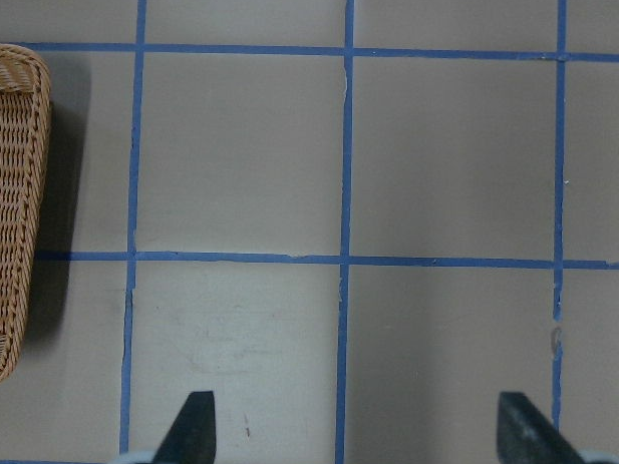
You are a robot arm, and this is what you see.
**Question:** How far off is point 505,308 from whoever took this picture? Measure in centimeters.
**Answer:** The depth is 51.9 cm.

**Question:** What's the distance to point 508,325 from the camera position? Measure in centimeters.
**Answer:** Around 51.8 cm.

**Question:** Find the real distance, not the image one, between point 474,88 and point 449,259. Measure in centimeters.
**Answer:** Around 19.8 cm.

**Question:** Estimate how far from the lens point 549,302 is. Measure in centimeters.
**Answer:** Estimated at 51.8 cm.

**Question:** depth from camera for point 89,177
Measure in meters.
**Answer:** The camera is 0.536 m from point 89,177.

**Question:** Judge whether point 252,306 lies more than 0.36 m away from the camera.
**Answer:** yes

